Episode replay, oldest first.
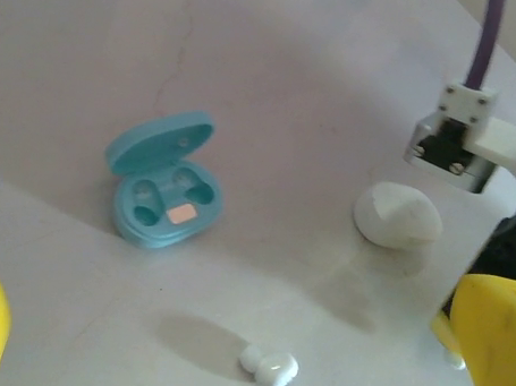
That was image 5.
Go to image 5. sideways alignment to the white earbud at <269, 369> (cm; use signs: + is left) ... -2.0
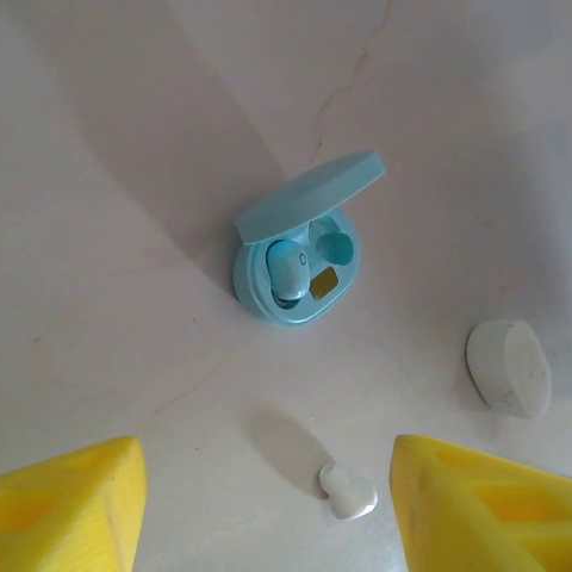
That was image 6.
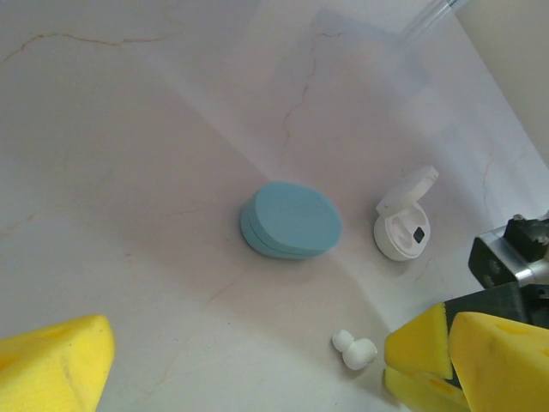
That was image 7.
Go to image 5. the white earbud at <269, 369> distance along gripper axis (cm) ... 6.8
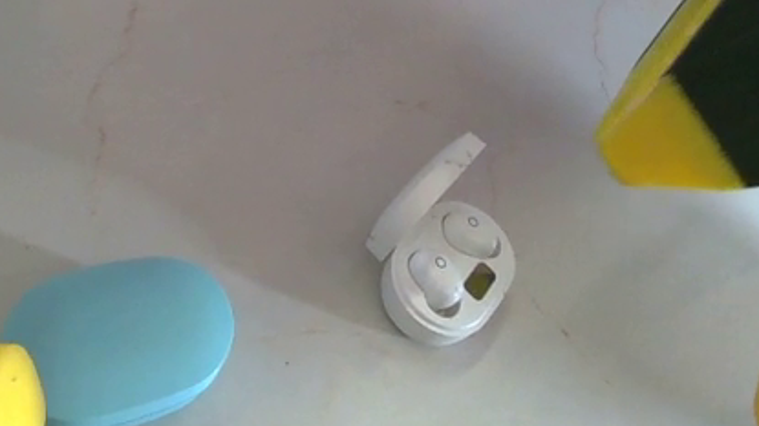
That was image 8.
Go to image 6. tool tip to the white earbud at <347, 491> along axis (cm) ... 6.5
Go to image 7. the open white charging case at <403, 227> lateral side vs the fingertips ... right
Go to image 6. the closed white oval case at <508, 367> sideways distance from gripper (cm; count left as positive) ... -12.6
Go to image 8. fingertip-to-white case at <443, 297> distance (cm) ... 15.3
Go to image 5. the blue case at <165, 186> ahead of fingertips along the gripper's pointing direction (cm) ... 12.5
